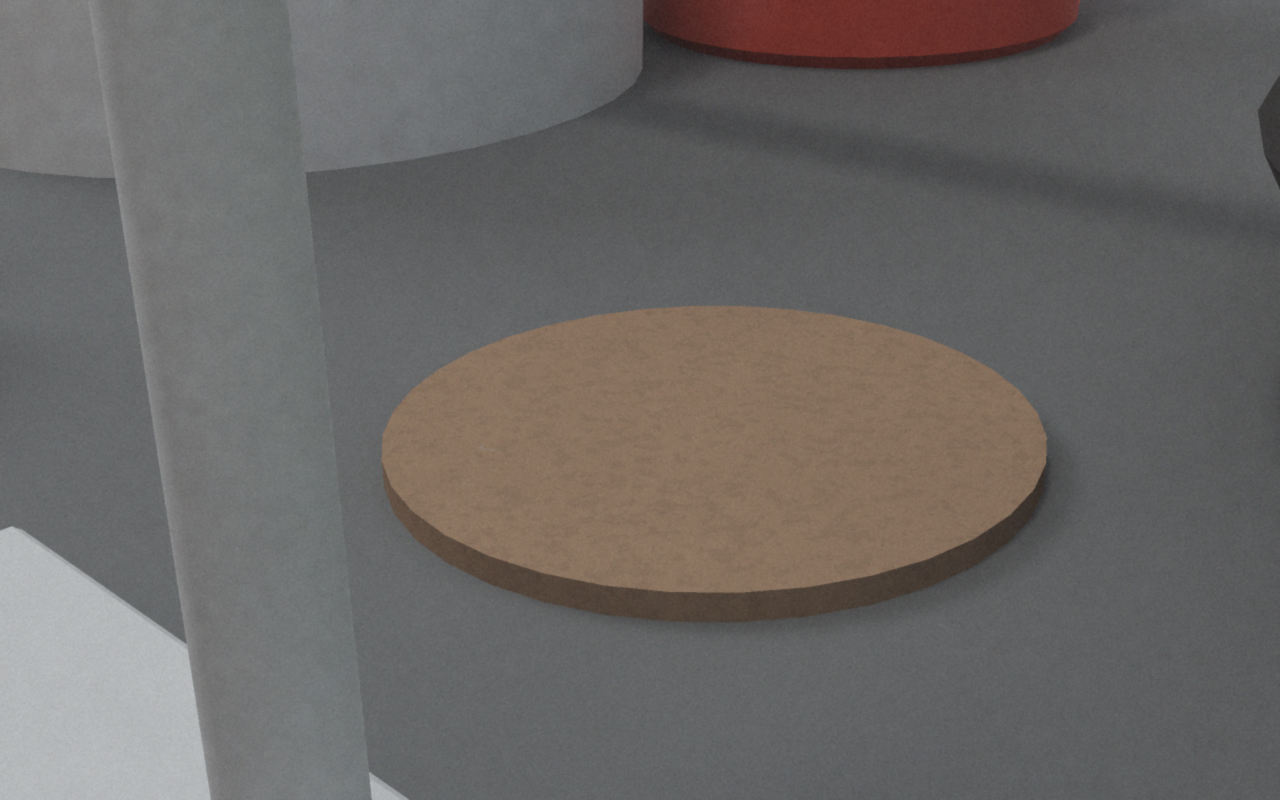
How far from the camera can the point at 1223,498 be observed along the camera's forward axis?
0.224 metres

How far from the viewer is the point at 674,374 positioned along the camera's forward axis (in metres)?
0.255

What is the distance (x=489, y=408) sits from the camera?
0.245 meters

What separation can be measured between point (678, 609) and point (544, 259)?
12.9cm

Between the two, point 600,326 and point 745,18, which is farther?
point 745,18

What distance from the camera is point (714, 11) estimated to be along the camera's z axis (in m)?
0.452

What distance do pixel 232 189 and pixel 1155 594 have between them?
0.436 feet

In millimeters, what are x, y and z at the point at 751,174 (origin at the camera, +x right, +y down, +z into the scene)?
(24, -48, 362)

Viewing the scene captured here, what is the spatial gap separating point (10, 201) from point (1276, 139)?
254 millimetres

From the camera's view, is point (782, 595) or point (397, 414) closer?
point (782, 595)

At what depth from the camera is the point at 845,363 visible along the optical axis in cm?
25.8

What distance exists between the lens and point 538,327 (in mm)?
285

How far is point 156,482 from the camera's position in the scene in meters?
0.235

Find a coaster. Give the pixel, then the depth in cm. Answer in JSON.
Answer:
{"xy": [714, 463], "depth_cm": 22.8}

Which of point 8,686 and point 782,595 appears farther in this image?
point 782,595

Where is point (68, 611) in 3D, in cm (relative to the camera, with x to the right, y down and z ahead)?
(-6.1, 2.2, 18.1)

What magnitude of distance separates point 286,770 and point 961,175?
0.852ft

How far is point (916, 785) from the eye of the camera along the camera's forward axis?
17.0cm
